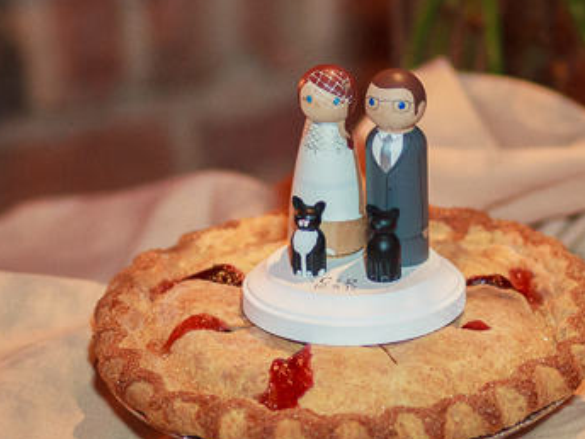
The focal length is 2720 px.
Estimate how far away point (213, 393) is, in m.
1.21
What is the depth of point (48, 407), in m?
1.31
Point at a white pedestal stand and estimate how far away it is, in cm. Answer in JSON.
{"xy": [352, 302], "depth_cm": 121.4}
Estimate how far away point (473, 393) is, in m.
1.18
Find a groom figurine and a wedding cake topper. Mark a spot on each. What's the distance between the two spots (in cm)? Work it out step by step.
Groom figurine: pixel (398, 160), depth: about 123.0 cm
Wedding cake topper: pixel (351, 242), depth: about 125.6 cm
Difference in the image plane: about 4.1 cm
Depth difference = 125.6 - 123.0 = 2.6 cm
Total distance = sqrt(difference in the image plane^2 + depth difference^2) = sqrt(4.1^2 + 2.6^2) = 4.9 cm
